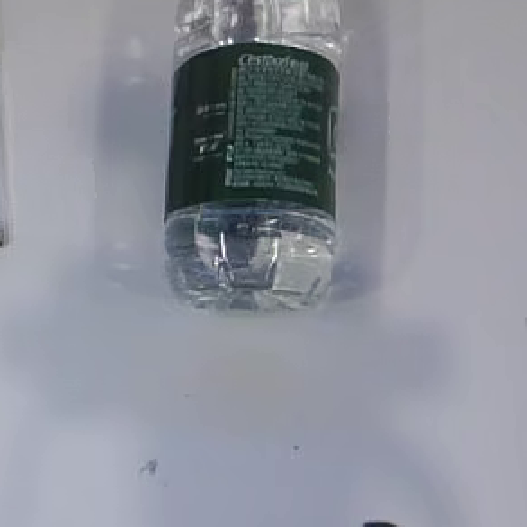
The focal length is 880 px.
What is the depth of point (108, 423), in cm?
35.2
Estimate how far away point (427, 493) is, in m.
0.319
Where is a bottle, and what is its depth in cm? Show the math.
Location: (256, 139)
Opposite edges: (169, 134), (337, 142)
Span in the image = √((337 − 169)² + (142 − 134)²) = 168 px
True span ≈ 5.7 cm
Depth = focal length × true span / span in the image = 880 × 5.7 / 168 = 29.9 cm
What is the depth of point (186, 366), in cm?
34.7
